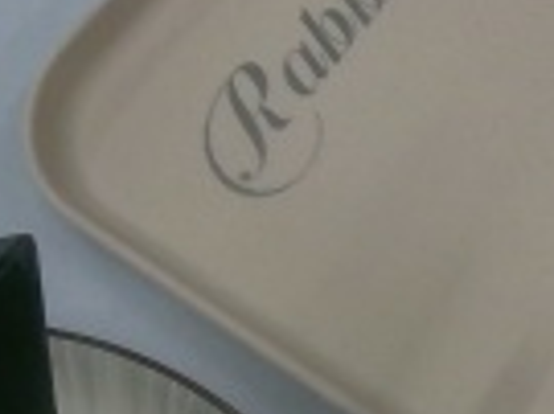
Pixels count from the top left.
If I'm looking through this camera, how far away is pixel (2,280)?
87mm
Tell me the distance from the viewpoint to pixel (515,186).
205mm
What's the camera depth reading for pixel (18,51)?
242mm
